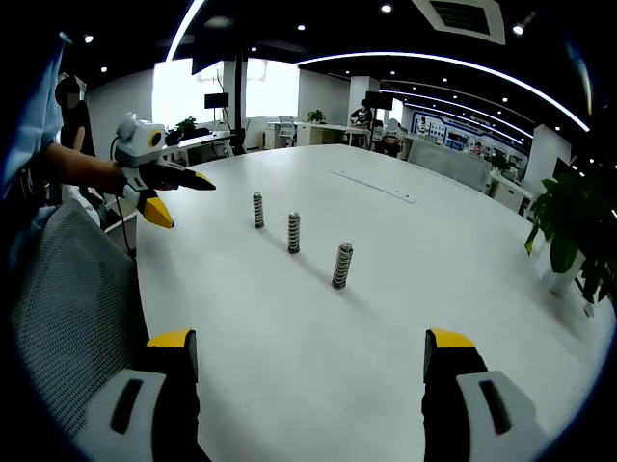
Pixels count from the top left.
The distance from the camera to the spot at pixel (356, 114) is 368.3 centimetres.
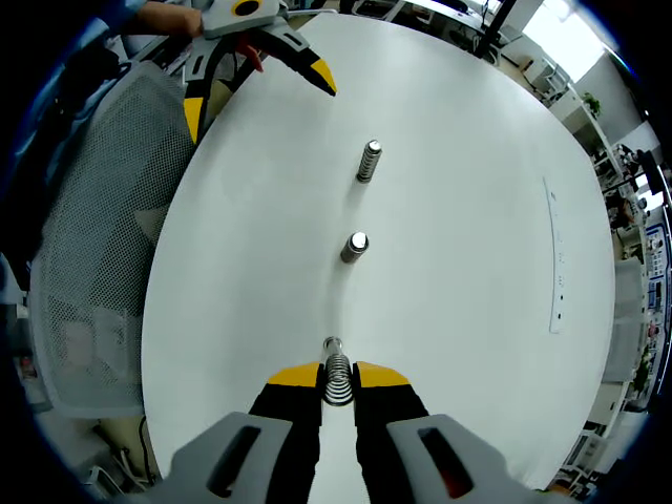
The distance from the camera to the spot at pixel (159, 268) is 18.8 centimetres.
